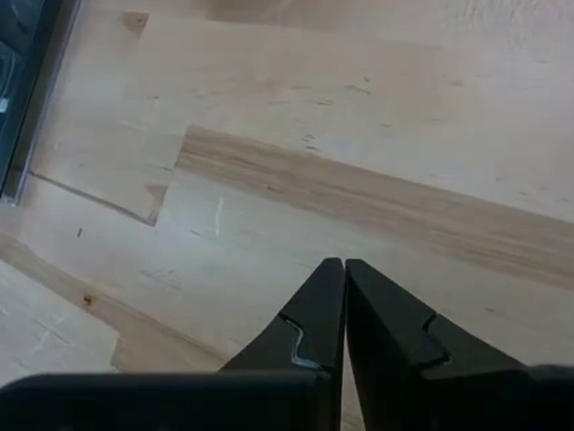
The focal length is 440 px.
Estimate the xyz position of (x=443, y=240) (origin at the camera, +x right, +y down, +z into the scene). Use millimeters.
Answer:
(45, 7, 126)

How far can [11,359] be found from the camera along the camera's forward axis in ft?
0.67

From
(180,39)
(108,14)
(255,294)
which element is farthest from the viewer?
(108,14)

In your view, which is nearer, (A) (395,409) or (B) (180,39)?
(A) (395,409)

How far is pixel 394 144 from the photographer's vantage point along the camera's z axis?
5.40 inches

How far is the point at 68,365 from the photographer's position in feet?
0.62

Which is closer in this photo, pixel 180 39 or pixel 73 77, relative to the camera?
pixel 180 39

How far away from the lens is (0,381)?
20.7cm

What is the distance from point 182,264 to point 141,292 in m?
0.02

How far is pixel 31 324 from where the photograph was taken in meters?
0.20

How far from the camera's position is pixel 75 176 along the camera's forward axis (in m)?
0.20

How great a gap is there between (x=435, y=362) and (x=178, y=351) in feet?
0.41

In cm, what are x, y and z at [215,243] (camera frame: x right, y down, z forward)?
(-2.6, 1.0, 16.3)

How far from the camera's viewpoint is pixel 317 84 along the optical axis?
15.4 centimetres

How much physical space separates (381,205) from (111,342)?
120mm

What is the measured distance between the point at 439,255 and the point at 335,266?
0.136 feet

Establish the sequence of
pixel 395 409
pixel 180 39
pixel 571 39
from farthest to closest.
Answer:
pixel 180 39 → pixel 571 39 → pixel 395 409

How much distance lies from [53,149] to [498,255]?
200mm

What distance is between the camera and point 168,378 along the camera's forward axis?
0.04 m

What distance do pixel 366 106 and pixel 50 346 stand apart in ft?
0.54

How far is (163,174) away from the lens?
0.592 feet

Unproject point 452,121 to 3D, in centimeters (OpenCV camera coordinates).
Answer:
(5.0, -2.8, 13.0)

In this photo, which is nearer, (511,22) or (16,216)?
(511,22)
